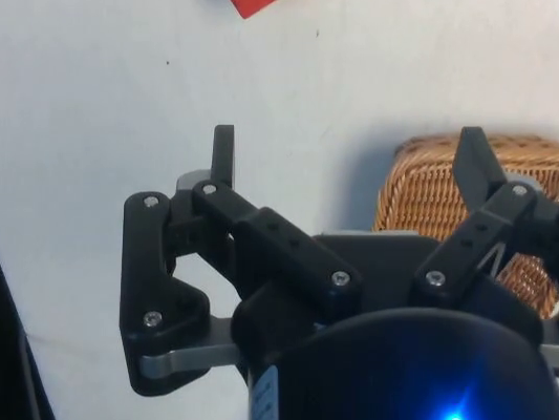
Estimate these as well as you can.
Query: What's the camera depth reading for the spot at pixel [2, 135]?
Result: That's 20.3 inches.
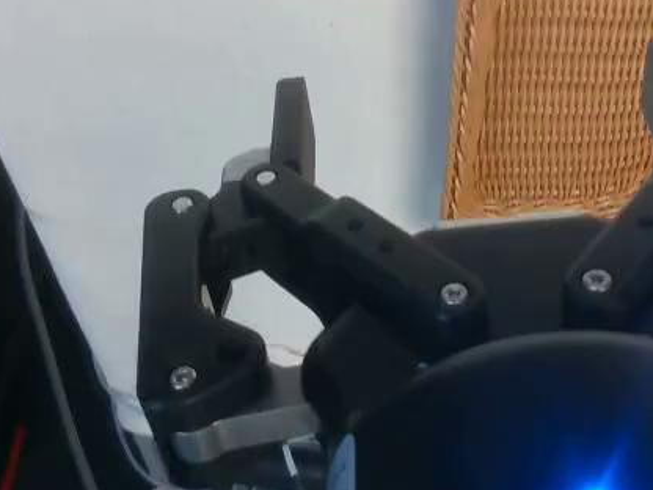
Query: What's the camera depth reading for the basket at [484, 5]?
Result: That's 21.3 inches.
